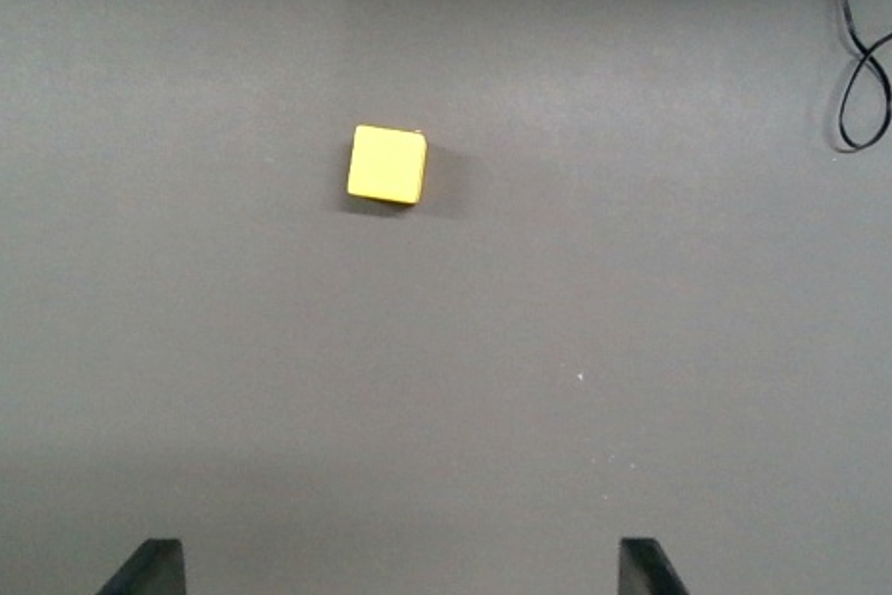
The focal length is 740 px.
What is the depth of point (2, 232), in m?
0.60
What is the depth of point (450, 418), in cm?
60.5
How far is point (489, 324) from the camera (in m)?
0.60
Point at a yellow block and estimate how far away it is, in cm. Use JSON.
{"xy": [389, 157], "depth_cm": 53.6}
